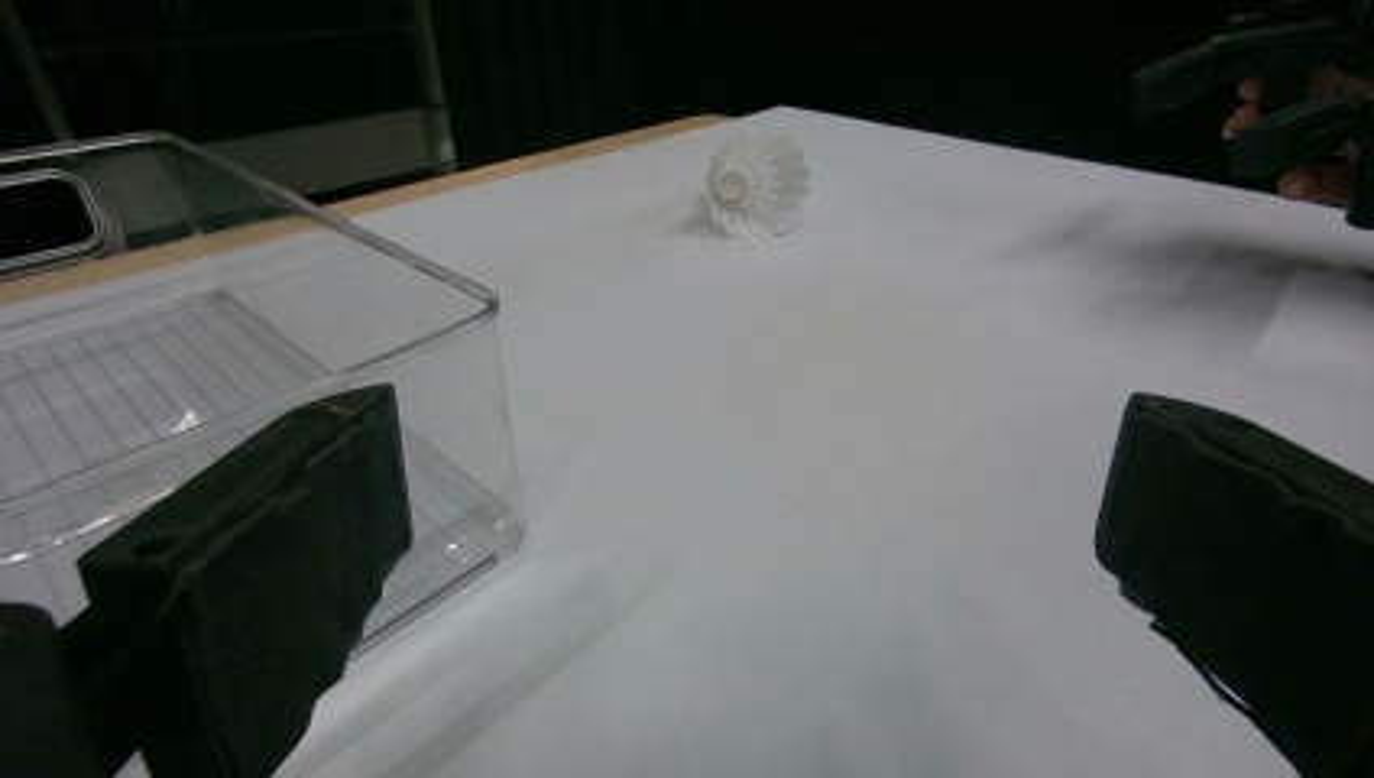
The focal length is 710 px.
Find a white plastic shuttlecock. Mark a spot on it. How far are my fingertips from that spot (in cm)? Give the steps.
Where the fingertips would meet: at (747, 436), depth ~ 11.4 cm
White plastic shuttlecock: at (756, 173), depth ~ 41.8 cm
Ahead = object depth - fingertip depth = 41.8 - 11.4 = 30.4 cm
Right of the fingertips ~ 3.2 cm
Down from the fingertips ~ -13.6 cm
Straight-line distance = sqrt(ahead**2 + right**2 + down**2) = sqrt(30.4**2 + 3.2**2 + (-13.6)**2) = 33.5 cm
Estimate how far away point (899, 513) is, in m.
0.225
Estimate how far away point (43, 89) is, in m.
1.246
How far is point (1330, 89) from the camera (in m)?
0.328
